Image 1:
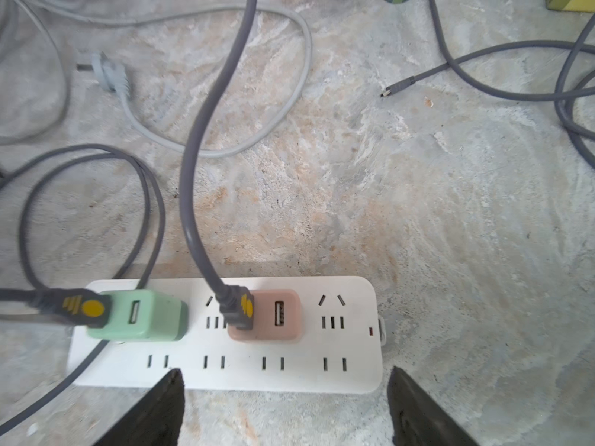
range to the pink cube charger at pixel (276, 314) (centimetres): 13.9
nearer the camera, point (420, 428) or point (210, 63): point (420, 428)
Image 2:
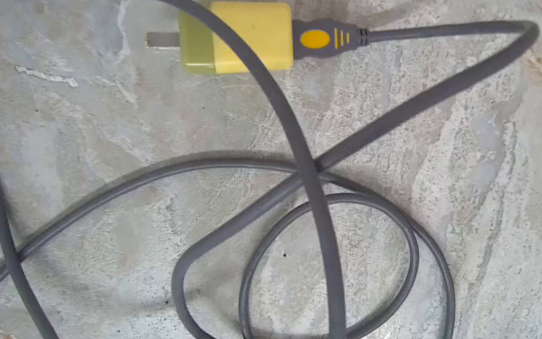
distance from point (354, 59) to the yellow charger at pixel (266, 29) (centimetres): 6.2
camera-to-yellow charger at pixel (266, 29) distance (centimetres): 17.2
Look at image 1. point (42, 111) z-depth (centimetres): 28.9
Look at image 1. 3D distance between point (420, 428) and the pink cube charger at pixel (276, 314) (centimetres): 8.3
